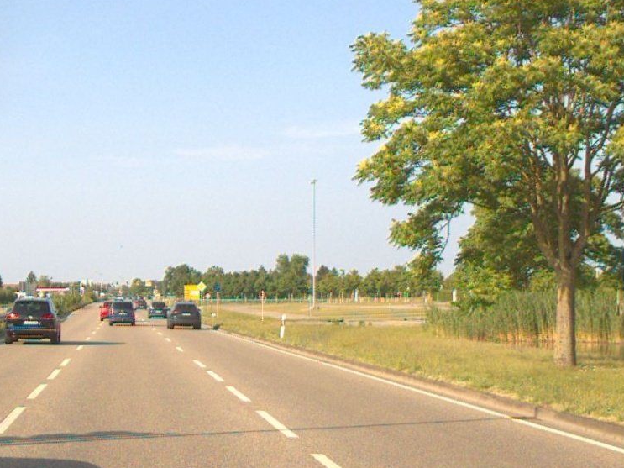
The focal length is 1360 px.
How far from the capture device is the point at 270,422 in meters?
18.0

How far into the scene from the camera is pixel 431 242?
39805 mm

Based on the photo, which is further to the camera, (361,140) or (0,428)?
(361,140)

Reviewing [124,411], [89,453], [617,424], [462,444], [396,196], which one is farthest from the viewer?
[396,196]

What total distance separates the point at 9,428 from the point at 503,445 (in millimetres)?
5877

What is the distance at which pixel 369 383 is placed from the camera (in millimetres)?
27846

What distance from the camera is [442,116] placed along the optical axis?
37745mm

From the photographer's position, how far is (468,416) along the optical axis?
19705mm

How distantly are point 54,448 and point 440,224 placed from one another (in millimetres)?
26798

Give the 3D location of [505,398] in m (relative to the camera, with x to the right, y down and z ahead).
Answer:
(3.09, 2.54, 22.23)

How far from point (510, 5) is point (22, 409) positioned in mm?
19348

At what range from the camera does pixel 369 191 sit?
38.0m

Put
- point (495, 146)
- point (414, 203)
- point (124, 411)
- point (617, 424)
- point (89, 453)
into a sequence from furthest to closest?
1. point (414, 203)
2. point (495, 146)
3. point (124, 411)
4. point (617, 424)
5. point (89, 453)

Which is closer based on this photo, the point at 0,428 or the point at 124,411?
the point at 0,428

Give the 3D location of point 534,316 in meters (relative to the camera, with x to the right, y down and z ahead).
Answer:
(11.27, 4.04, 70.86)

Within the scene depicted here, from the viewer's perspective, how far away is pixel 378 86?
3933 cm

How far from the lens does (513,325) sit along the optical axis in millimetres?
71113

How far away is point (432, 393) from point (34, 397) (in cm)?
735

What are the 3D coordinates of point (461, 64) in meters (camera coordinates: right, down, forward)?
(3.90, -4.24, 36.72)

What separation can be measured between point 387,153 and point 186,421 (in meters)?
18.8

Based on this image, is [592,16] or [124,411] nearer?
[124,411]

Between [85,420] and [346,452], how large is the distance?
4.75 meters

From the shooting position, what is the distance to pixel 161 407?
20306 millimetres
